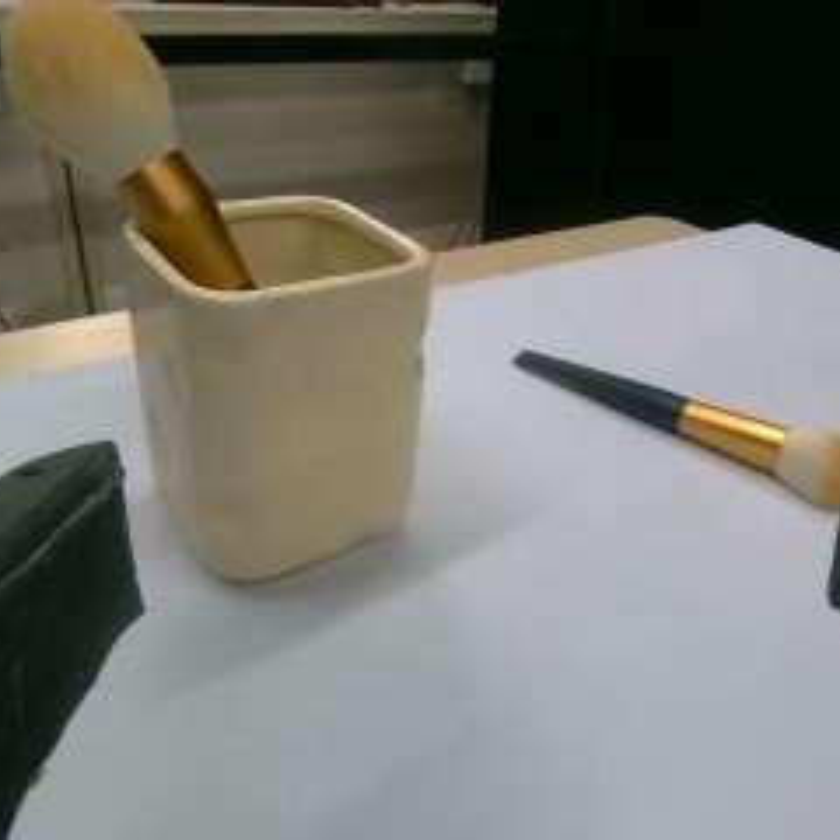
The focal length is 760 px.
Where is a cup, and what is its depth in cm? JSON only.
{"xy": [278, 365], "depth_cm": 21.4}
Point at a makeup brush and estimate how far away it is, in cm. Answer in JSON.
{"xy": [799, 456], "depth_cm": 32.2}
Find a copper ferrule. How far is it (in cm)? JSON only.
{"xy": [166, 194], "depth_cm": 22.8}
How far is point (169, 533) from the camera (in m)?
0.282
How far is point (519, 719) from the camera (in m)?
0.224
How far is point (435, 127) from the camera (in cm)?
178.8
